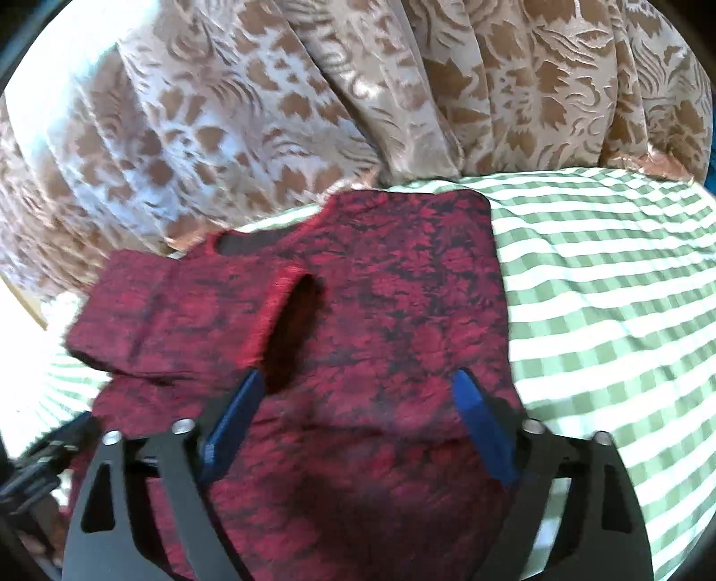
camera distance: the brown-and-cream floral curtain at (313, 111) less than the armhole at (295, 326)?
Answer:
No
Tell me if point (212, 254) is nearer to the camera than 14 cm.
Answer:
No
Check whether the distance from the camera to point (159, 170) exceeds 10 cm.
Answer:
Yes
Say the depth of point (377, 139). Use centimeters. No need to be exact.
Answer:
28
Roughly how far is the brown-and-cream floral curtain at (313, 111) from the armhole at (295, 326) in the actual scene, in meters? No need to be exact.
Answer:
0.24
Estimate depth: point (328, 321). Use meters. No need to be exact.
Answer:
0.18
